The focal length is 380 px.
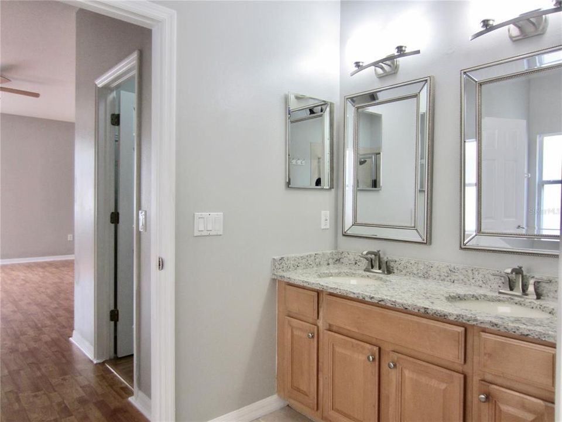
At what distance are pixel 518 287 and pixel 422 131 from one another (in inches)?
35.1

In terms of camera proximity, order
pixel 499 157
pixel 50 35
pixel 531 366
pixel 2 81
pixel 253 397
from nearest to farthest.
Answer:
pixel 531 366 < pixel 499 157 < pixel 253 397 < pixel 50 35 < pixel 2 81

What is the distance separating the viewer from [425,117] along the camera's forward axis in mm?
2035

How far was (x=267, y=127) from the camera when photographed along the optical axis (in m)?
2.17

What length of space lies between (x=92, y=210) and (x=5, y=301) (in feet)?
8.41

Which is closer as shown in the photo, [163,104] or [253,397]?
[163,104]

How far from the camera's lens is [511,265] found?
1.73 m

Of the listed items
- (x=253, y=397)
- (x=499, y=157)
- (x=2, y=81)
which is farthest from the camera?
(x=2, y=81)

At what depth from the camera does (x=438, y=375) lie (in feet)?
4.84

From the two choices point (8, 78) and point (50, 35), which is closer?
point (50, 35)

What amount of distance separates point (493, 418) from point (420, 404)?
0.28 metres

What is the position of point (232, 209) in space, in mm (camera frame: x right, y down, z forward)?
(-257, -8, 2016)

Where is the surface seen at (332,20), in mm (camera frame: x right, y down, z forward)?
(335, -1232, 2480)

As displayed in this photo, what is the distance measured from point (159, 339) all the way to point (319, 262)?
3.49ft

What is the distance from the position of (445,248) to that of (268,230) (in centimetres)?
95

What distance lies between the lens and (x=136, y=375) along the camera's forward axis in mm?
2340

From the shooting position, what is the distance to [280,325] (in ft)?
7.21

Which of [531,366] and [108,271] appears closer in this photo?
[531,366]

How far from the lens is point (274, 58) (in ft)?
7.20

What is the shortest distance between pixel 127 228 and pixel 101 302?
1.90ft

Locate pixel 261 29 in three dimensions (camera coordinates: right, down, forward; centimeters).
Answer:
(-11, -101, 213)

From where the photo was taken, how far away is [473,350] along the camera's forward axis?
1.38m

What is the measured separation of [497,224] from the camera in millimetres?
1762
